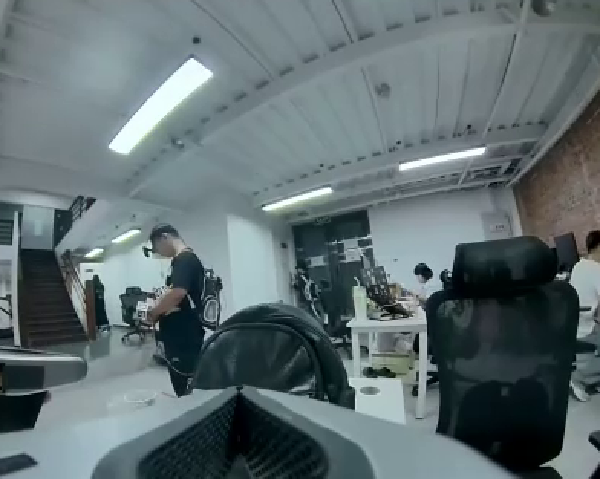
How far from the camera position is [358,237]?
16.246ft

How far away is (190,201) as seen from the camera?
4012 mm

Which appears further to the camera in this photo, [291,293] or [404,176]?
[291,293]

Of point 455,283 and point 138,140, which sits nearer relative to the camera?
point 455,283

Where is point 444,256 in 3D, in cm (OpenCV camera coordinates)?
(276.1, 24.5, 428.3)

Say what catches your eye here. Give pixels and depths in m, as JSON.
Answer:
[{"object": "backpack", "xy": [274, 346], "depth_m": 0.339}]

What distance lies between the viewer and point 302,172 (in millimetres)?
3852

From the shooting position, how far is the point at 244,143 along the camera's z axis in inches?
111.33

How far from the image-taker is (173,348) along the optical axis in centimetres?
129.5

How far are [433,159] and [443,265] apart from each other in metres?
2.159

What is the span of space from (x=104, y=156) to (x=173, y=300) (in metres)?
2.348

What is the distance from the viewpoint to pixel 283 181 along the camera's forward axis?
4.080m

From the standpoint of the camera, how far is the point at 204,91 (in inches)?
73.43

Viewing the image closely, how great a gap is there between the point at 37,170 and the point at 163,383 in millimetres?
3308

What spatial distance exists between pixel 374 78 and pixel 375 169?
1.594m

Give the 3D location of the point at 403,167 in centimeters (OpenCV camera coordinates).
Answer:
(143.6, -99.8, 321.6)

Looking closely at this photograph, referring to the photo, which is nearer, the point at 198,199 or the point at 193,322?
the point at 193,322

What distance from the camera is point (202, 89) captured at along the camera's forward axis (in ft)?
6.061
